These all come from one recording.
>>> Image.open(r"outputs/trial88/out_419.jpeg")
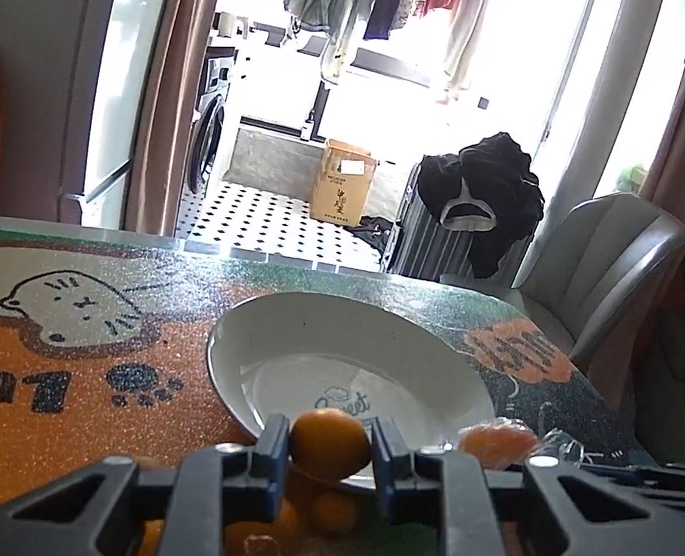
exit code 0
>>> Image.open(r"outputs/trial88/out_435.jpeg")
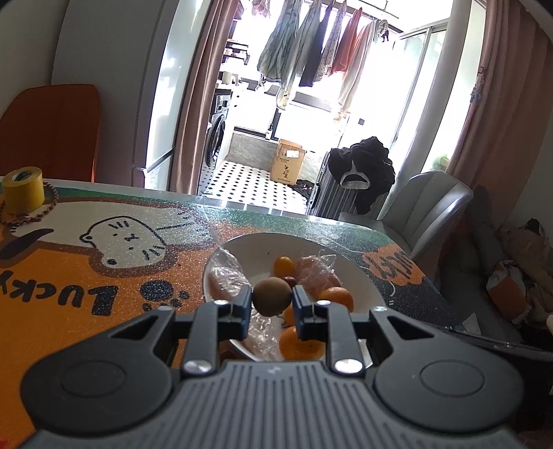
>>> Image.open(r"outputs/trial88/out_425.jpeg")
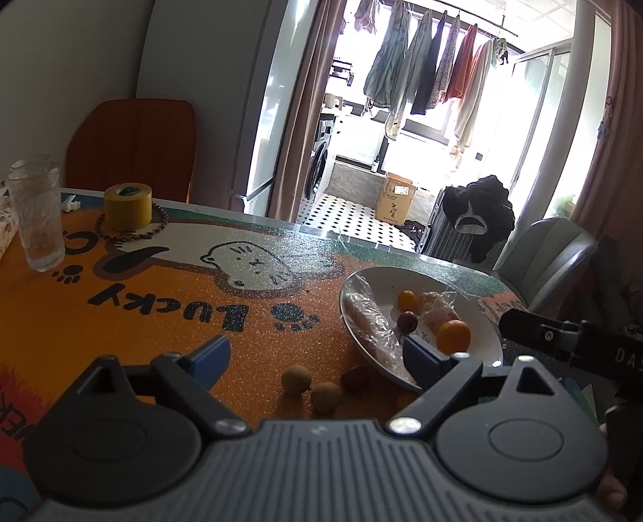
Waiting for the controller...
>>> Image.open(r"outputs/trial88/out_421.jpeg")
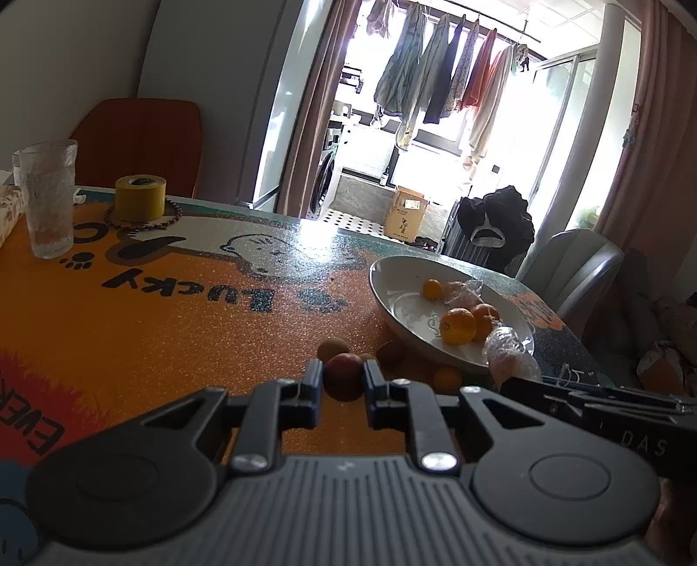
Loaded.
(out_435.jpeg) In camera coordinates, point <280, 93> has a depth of 2.02m.
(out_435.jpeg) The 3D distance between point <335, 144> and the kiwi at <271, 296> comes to 2.71m.
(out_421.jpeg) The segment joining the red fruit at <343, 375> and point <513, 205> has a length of 1.63m.
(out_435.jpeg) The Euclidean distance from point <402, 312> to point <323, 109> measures 2.65m.
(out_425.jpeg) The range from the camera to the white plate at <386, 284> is 0.37m.
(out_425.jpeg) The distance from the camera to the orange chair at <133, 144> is 0.76m.
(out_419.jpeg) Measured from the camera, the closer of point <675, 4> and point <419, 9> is point <675, 4>.
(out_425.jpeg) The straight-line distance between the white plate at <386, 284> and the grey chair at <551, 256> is 1.24m.
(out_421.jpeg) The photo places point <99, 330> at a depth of 0.21m.
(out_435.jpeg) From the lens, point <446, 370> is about 0.05m away.
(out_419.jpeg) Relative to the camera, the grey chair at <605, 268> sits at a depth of 1.32m.
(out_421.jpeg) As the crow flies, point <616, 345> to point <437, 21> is 2.55m.
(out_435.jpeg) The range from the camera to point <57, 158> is 0.61m.
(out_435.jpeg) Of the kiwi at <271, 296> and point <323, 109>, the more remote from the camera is point <323, 109>.
